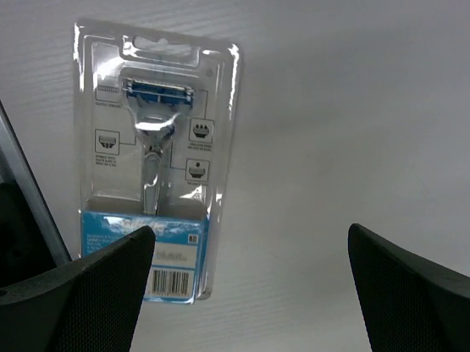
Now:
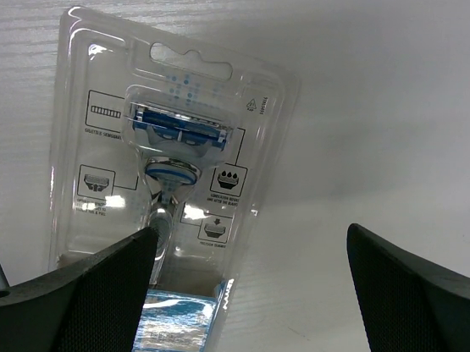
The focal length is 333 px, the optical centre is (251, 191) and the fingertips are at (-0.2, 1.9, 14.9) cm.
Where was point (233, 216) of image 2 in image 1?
[209, 159]
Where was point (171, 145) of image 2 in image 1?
[155, 108]
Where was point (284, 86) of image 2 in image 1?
[231, 56]
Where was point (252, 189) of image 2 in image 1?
[221, 137]
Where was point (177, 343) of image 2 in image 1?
[177, 260]
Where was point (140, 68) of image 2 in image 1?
[127, 54]
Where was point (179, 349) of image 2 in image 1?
[180, 265]
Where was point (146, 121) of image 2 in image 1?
[135, 91]
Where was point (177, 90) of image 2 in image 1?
[155, 66]
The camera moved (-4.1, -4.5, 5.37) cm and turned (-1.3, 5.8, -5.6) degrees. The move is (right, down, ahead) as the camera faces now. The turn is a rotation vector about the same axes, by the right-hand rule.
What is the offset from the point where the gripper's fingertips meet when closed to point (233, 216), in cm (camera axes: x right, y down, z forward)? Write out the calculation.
In image 1: (209, 159)
Lens distortion: small
Without the rotation = (209, 159) rotated by (1.3, -5.8, 5.6) degrees = (178, 145)
Disparity in y = 145 − 216 = -71 px
Pixels from centre = 145 − 191 = -46 px
Depth = (focal length × move down − pixels from centre × move ahead) / disparity = (333 × (-4.5) − (-46) × 5.37) / (-71) = (-1498.5 − (-247.02)) / (-71) = -1251.48 / (-71) = 17.6 cm
Right of the camera = (x − centre x) × depth / focal length = (233 − 251) × 17.6 / 333 = -1.0 cm
Down from the camera = (y − centre y) × depth / focal length = (216 − 191) × 17.6 / 333 = 1.3 cm
Offset = (right, down, depth) − fingertips = (-1.0, 1.3, 17.6) − (-0.2, 1.9, 14.9) = (-0.8, -0.6, 2.7) cm
Would the fingertips close on that exact spot? no
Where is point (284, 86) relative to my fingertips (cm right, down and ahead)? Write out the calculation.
In image 1: (231, 56)
Lens distortion: small
Without the rotation = (231, 56) rotated by (1.3, -5.8, 5.6) degrees = (211, 43)
Disparity in x = 211 − 284 = -73 px
Pixels from centre = 211 − 251 = -40 px
Depth = (focal length × move right − pixels from centre × move ahead) / disparity = (333 × (-4.1) − (-40) × 5.37) / (-73) = (-1365.3 − (-214.8)) / (-73) = -1150.5 / (-73) = 15.8 cm
Right of the camera = (x − centre x) × depth / focal length = (284 − 251) × 15.8 / 333 = 1.6 cm
Down from the camera = (y − centre y) × depth / focal length = (86 − 191) × 15.8 / 333 = -5.0 cm
Offset = (right, down, depth) − fingertips = (1.6, -5.0, 15.8) − (-0.2, 1.9, 14.9) = (1.8, -6.9, 0.9) cm
Would the fingertips close on that exact spot? no
